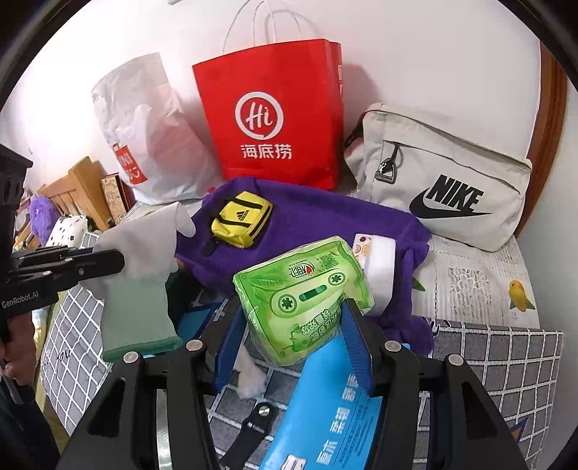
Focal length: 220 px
Measured from the camera, pixel <217, 109> is 0.315m away.
The segment joining pixel <217, 109> and pixel <211, 290> has a length of 0.298m.
Measured from the camera, pixel <185, 261> is 0.256m away.
From the camera's viewpoint, the closer of pixel <237, 94> and pixel <285, 400> is pixel <285, 400>.
The distance of pixel <382, 229> from pixel <285, 400> is about 0.266m.
